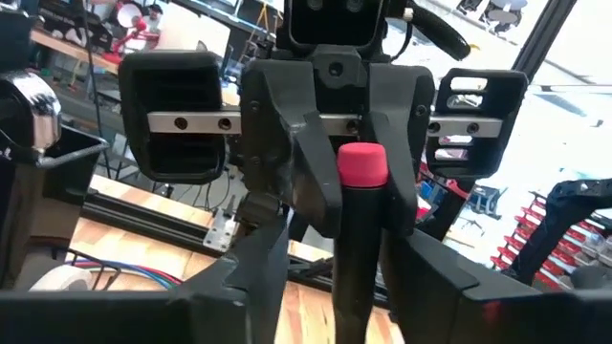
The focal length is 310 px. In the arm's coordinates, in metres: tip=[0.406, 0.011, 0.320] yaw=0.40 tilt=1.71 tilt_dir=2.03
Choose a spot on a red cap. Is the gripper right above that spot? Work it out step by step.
Red cap: pixel (361, 164)
Where the gripper would land: (337, 229)
Error right in the picture ≈ -0.005 m (measured in the arm's xy plane; from this camera angle, the point appears right of the landing spot)
Error up in the picture ≈ -0.021 m (measured in the arm's xy plane; from this camera angle, the point appears above the landing spot)
Picture right, in the arm's axes = (cos(yaw), sin(yaw)) = (cos(0.40), sin(0.40)) = (0.921, 0.389)
Picture up, in the arm's axes = (-sin(yaw), cos(yaw)) = (-0.389, 0.921)
Move = error right * picture right + error up * picture up = -0.005 * (0.921, 0.389) + (-0.021) * (-0.389, 0.921) = (0.004, -0.021) m
Goal = tip + move = (0.406, 0.011) + (0.004, -0.021) = (0.410, -0.010) m
Length of the move = sqrt(0.004^2 + (-0.021)^2) = 0.021 m
Lined up (within 0.02 m)? 0.021 >= 0.02, so no
